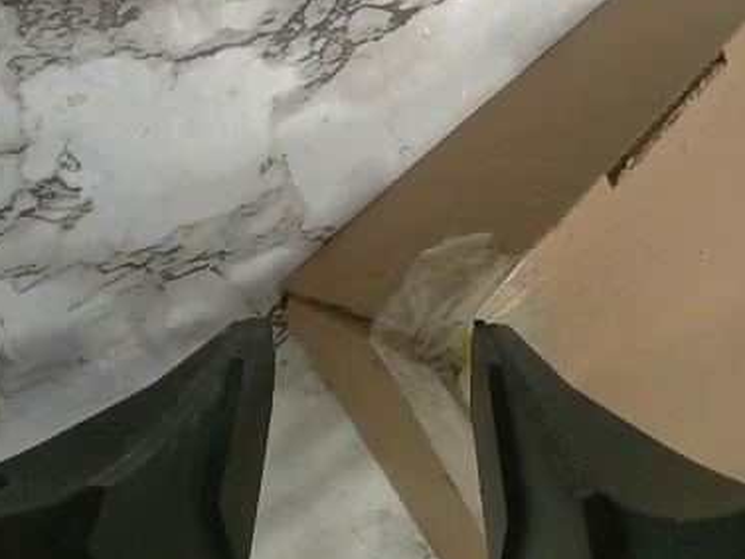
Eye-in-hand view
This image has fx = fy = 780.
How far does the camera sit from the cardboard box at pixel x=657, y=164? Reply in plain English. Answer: Roughly 7.5 inches from the viewpoint.
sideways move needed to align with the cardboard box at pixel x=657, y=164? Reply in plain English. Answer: 2.7 inches to the right.
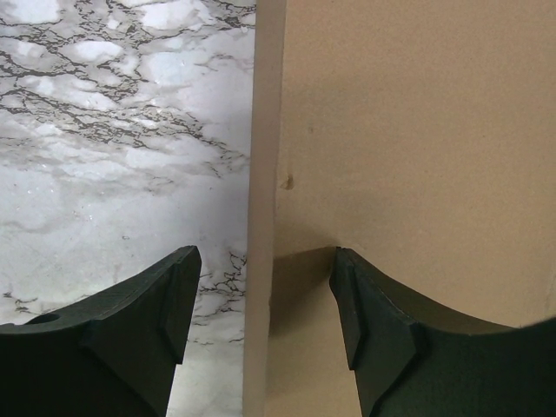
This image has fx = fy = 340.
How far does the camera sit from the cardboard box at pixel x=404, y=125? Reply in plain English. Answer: Roughly 5.7 inches from the viewpoint.
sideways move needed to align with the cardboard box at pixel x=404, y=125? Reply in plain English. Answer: 2.3 inches to the right.
